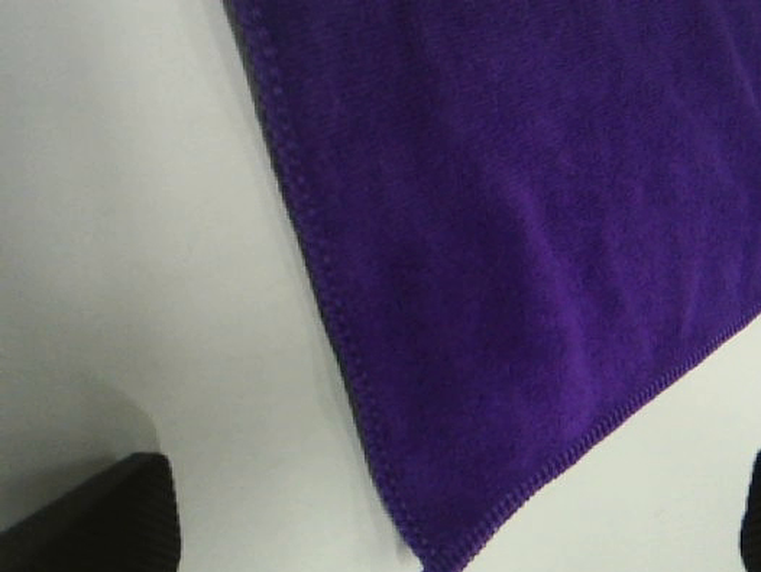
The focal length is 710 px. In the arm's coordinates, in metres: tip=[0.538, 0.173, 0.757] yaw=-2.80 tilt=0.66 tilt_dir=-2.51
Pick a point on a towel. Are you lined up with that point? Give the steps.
Towel: at (547, 196)
Spot straight below the gripper: (360, 444)
Offset right in the picture ~ 0.056 m
Offset up in the picture ~ 0.050 m
Picture right, in the arm's axes = (cos(yaw), sin(yaw)) = (cos(-2.80), sin(-2.80)) = (-0.942, -0.335)
Picture up, in the arm's axes = (-sin(yaw), cos(yaw)) = (0.335, -0.942)
Move = offset right * picture right + offset up * picture up = 0.056 * (-0.942, -0.335) + 0.050 * (0.335, -0.942) = (-0.036, -0.066) m
New position = tip + move = (0.538, 0.173) + (-0.036, -0.066) = (0.502, 0.107) m
Length of the move = sqrt((-0.036)**2 + (-0.066)**2) = 0.075 m
Lined up (within 0.02 m)? 0.075 >= 0.02, so no
